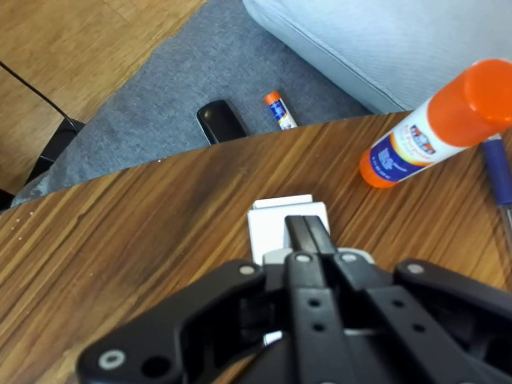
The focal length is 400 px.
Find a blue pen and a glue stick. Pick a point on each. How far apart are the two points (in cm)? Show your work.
Blue pen: at (494, 149), depth ≈ 24.2 cm
Glue stick: at (482, 104), depth ≈ 14.3 cm
Offset across the image ≈ 6.9 cm
Depth offset = 24.2 - 14.3 = 9.9 cm
Total distance = √(offset across the image² + depth offset²) = √(6.9² + 9.9²) = 12.1 cm
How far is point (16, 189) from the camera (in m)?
1.200
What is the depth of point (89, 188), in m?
0.234
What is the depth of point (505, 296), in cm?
10.7
